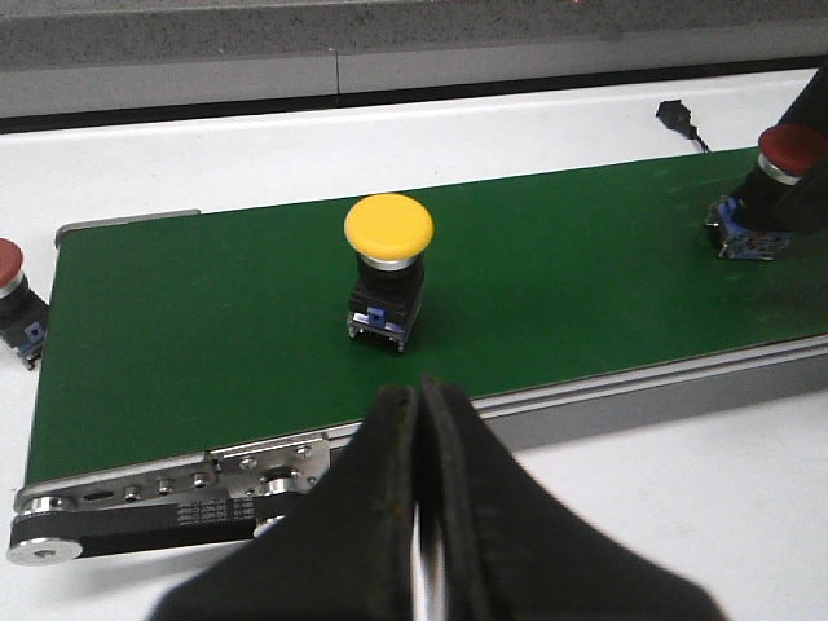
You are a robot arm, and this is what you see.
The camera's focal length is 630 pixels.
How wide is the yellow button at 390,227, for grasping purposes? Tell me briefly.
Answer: Around 1.4 in across.
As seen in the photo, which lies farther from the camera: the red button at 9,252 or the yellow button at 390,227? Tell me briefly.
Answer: It would be the red button.
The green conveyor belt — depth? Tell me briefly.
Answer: I'd estimate 12.5 in.
